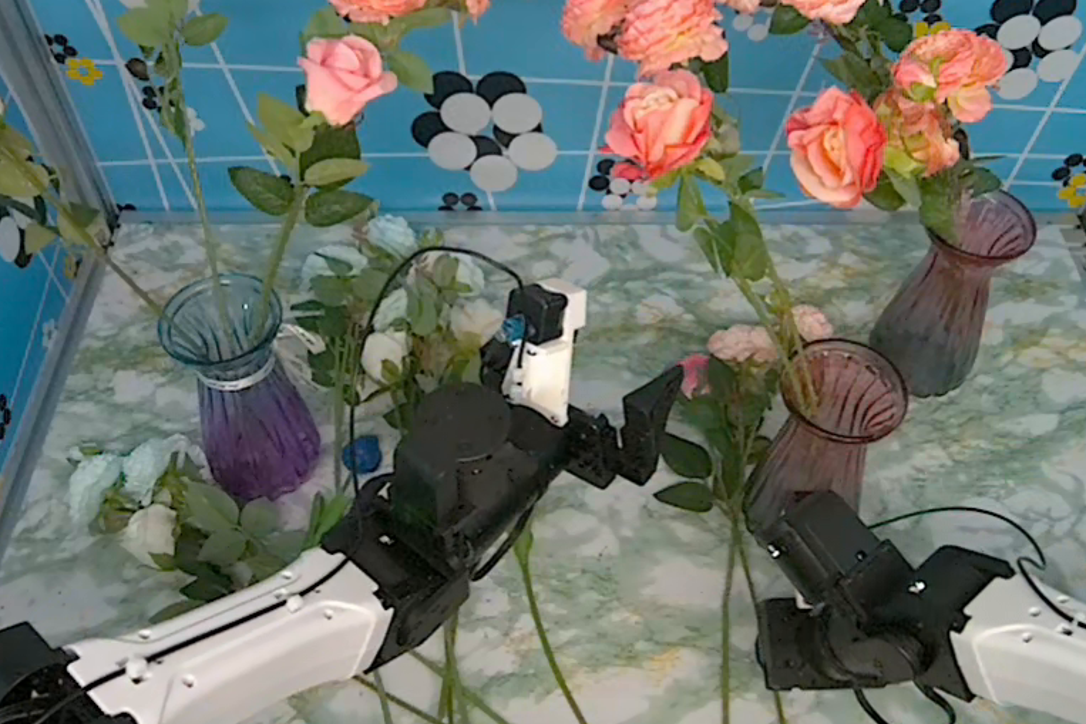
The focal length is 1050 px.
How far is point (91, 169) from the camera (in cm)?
122.3
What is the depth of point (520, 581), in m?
0.94
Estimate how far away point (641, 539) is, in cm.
97.0
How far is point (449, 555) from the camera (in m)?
0.64
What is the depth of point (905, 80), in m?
0.71
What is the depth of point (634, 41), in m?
0.72
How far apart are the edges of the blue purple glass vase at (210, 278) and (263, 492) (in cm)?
21.1
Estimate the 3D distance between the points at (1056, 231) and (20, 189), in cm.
108.9
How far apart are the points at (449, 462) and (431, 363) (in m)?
0.47
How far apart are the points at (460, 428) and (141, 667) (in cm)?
20.9
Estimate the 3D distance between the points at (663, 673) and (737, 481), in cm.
19.1
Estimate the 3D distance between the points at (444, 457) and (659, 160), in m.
0.24
